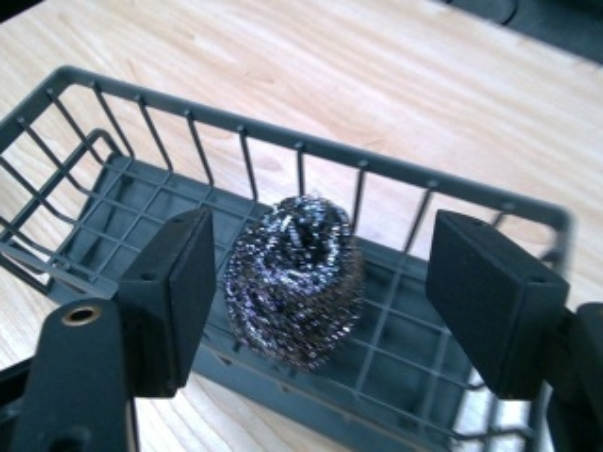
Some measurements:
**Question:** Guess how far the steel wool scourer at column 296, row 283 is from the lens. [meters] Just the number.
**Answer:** 0.135

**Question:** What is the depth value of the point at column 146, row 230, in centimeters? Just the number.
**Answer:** 23.0

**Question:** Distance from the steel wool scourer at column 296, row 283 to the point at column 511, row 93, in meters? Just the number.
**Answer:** 0.271

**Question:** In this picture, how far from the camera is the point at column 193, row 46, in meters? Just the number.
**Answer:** 0.362

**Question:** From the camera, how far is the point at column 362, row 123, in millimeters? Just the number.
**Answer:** 306

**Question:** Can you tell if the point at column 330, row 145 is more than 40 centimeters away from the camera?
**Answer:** No.

